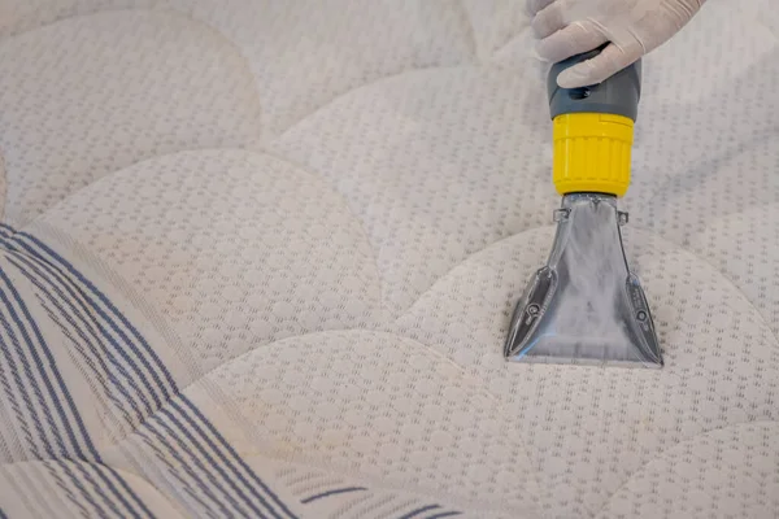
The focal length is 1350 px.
- 3D distance between the upholstery cleaning tool located at 588,236 and the spot at pixel 777,143 (cm): 20.3
- more remote of the spot at pixel 518,68 and the spot at pixel 732,378: spot at pixel 518,68
- distance from camera to the upholstery cleaning tool (cm): 97.1
- depth at the spot at pixel 55,418 (cm): 91.6
- measured depth of the spot at pixel 777,143 (cm): 106.7
- 3D dist the spot at pixel 55,418 to the spot at pixel 518,68 (cm): 47.4
